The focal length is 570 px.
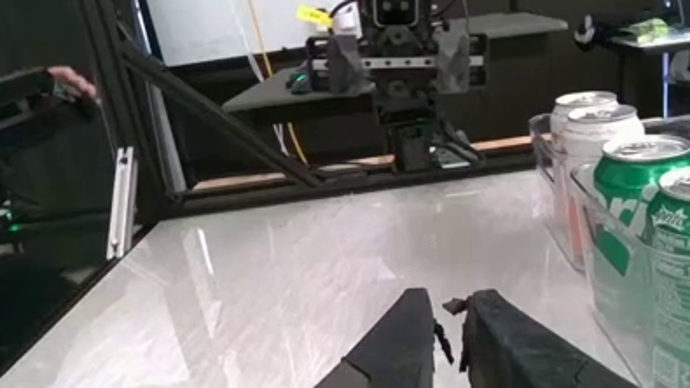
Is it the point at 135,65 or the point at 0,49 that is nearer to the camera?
the point at 135,65

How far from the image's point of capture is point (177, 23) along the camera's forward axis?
3.438 meters

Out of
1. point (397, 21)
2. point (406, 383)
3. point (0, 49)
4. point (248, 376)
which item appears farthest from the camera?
point (0, 49)

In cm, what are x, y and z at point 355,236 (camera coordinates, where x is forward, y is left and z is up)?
(60.6, -1.3, -4.6)

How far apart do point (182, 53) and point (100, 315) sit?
3.197 metres

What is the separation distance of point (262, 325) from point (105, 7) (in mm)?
464

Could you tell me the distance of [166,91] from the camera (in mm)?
749

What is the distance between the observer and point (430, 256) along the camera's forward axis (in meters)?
0.532

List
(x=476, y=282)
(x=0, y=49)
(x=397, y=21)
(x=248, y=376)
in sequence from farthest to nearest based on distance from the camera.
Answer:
(x=0, y=49) → (x=397, y=21) → (x=476, y=282) → (x=248, y=376)

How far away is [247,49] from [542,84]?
1.687 m

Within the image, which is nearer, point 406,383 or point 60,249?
point 406,383

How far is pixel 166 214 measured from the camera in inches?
30.45

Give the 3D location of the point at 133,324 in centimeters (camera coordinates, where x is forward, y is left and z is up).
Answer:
(49.7, 17.7, -11.1)

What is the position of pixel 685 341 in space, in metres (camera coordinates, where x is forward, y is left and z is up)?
(0.281, -0.179, -0.077)

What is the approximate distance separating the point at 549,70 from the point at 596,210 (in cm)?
294.0

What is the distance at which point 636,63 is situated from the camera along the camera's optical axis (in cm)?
268.3

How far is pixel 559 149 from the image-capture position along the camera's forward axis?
45.6 cm

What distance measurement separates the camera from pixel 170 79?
0.746 metres

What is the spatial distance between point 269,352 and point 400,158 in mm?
396

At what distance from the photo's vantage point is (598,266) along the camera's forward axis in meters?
0.378

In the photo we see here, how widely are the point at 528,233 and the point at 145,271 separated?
0.388 metres

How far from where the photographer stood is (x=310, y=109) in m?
1.383

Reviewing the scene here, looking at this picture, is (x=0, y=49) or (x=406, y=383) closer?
(x=406, y=383)
